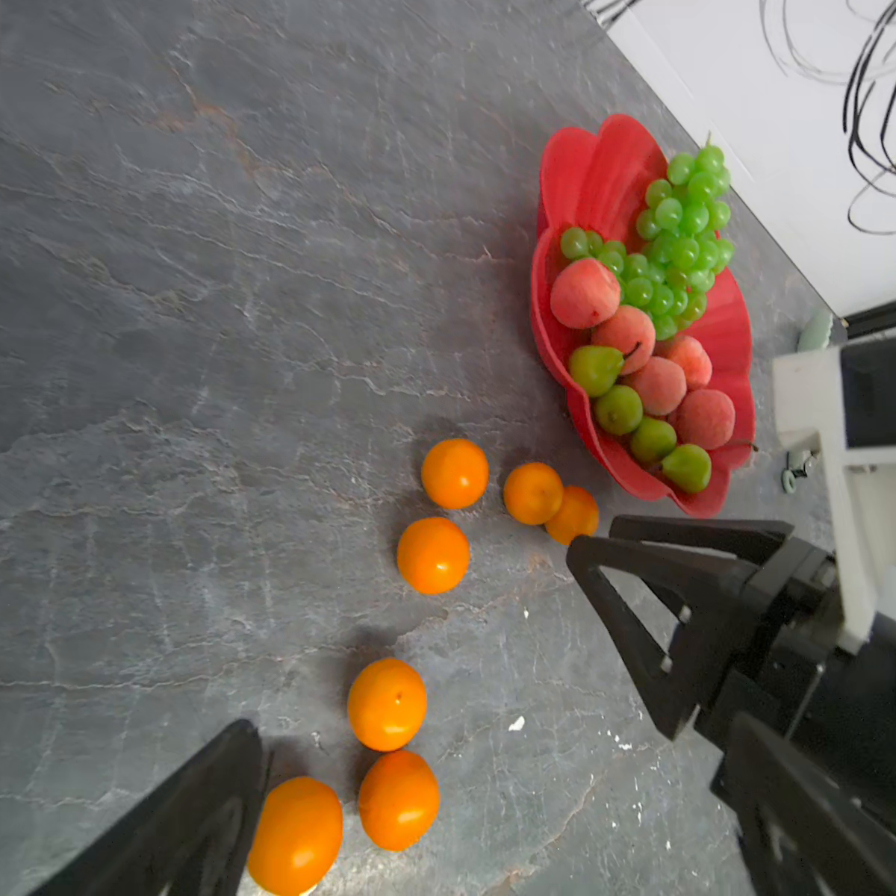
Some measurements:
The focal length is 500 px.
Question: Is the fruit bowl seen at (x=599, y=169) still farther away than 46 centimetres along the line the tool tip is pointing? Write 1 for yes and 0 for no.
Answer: 0

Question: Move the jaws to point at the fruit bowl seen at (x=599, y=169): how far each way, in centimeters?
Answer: right 7.3, up 9.5

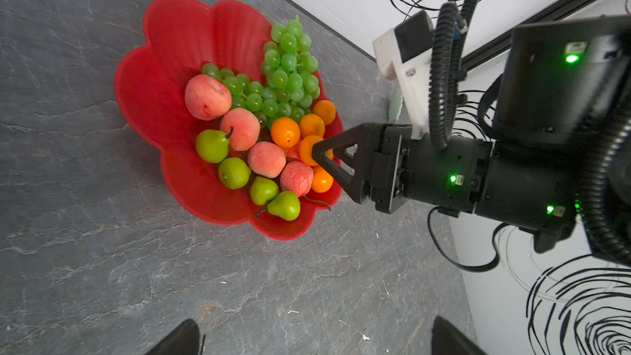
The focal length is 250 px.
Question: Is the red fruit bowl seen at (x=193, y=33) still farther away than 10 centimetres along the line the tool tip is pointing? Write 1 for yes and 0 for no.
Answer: 1

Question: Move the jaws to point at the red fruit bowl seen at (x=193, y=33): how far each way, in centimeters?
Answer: left 12.5, up 10.3

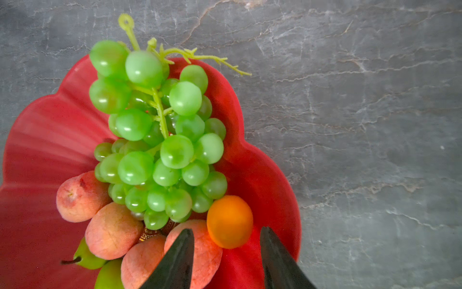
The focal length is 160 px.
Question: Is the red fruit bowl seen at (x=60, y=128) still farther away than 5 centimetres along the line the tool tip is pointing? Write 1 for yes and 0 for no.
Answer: 1

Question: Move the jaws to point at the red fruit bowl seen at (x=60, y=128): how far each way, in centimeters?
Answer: left 16.0, up 3.2

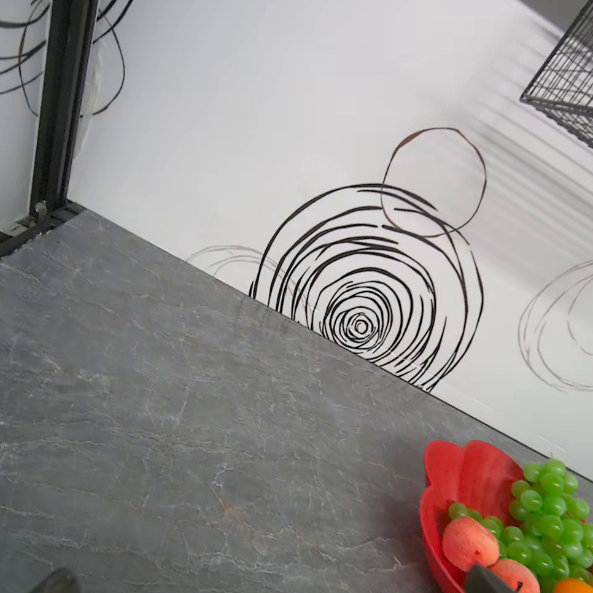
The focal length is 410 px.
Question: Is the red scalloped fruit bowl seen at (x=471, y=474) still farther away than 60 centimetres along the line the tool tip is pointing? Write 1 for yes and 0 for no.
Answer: 0

